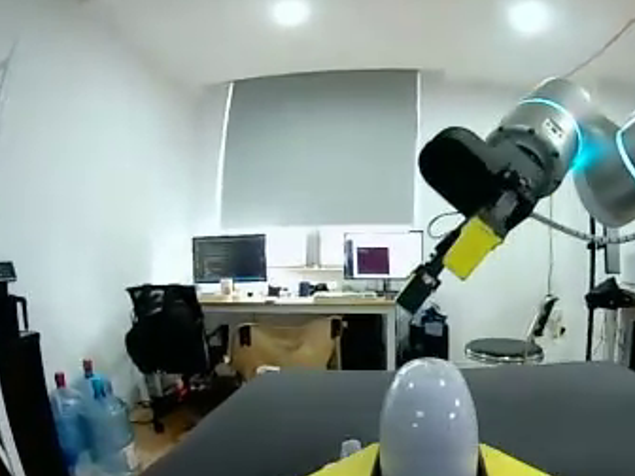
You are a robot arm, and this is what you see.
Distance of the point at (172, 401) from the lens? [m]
2.238 meters
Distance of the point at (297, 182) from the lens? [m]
3.017 meters
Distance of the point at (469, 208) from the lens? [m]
0.357 meters
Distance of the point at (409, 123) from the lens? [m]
2.887 meters
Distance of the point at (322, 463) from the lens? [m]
0.345 meters
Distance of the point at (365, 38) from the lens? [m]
2.493 meters
